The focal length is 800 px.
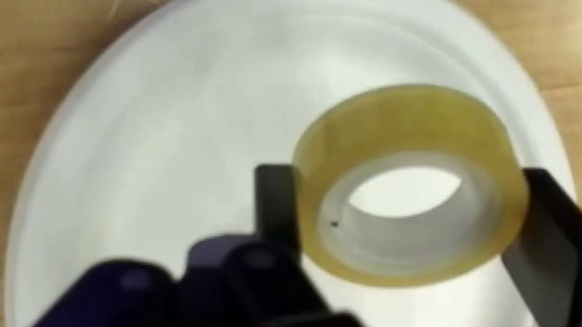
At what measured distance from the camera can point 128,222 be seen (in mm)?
188

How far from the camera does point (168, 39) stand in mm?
178

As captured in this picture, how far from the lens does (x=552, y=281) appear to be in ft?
0.477

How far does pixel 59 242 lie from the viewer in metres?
0.172

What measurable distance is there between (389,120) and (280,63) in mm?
55

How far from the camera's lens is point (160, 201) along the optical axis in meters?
0.192

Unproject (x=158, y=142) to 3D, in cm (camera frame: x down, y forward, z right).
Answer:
(-0.5, 18.8, -3.1)

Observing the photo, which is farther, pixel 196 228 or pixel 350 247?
pixel 196 228

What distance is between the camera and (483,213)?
0.532 ft

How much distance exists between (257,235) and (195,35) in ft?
0.201

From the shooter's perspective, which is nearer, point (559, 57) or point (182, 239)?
point (182, 239)

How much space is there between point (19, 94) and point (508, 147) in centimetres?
11.5

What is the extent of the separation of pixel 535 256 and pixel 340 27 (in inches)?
2.98

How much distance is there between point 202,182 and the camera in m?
0.196

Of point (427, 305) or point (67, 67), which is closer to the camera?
point (67, 67)

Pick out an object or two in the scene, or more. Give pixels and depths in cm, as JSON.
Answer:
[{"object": "tape roll", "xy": [408, 119], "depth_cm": 14.9}]

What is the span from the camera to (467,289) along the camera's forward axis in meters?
0.227

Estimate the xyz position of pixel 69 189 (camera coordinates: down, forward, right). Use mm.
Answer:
(6, 172, -48)
